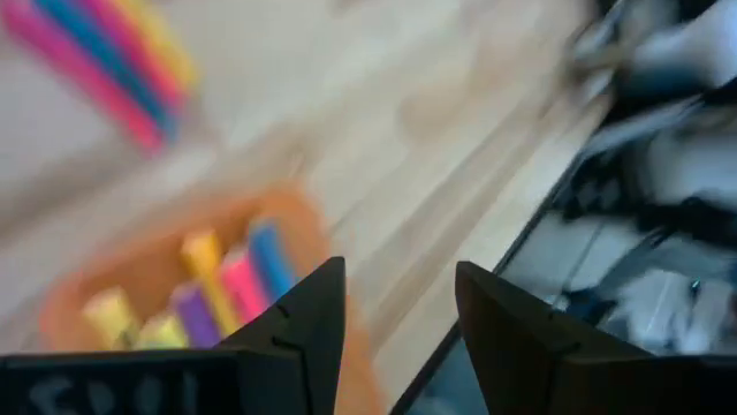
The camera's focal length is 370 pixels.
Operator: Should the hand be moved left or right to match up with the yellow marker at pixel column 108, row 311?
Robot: left
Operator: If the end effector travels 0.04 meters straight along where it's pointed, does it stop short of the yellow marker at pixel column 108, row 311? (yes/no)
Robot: yes
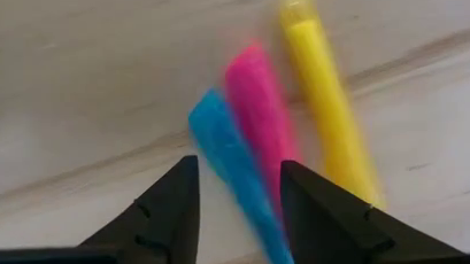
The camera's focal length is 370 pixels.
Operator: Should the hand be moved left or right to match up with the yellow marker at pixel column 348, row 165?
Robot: right
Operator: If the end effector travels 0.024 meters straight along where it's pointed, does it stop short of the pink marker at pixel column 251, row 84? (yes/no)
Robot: no
